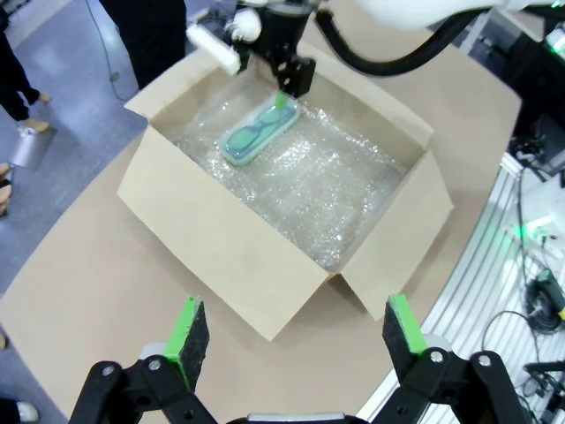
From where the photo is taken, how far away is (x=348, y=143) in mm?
550

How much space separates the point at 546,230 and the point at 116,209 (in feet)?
3.21

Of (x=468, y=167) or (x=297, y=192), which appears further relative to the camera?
(x=468, y=167)

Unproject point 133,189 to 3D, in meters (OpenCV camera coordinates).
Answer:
(-0.234, -0.043, 0.467)

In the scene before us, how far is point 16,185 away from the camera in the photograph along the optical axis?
4.688 feet

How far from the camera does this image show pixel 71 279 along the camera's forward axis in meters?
0.46

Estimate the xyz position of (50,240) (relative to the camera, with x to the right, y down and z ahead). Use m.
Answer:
(-0.421, 0.043, 0.474)

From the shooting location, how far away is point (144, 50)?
3.271 ft

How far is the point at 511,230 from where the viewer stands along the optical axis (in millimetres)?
683

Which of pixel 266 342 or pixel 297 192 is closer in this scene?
pixel 266 342

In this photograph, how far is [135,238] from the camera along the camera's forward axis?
0.49 metres

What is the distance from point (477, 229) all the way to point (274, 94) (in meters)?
0.57

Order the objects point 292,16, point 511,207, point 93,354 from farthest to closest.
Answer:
point 511,207, point 93,354, point 292,16

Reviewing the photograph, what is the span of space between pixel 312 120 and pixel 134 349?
0.49 m

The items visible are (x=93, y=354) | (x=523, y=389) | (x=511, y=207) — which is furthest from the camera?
(x=511, y=207)

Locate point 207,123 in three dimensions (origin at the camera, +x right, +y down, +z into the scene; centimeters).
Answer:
(-13.5, -16.9, 55.2)

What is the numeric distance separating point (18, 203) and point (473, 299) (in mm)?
2122

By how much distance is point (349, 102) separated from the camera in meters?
0.51

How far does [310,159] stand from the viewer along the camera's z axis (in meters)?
0.54

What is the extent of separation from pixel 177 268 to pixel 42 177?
158.2 cm

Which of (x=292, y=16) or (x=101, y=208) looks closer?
(x=292, y=16)

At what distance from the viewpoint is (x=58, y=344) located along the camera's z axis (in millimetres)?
417

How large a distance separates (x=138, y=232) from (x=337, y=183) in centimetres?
34.1
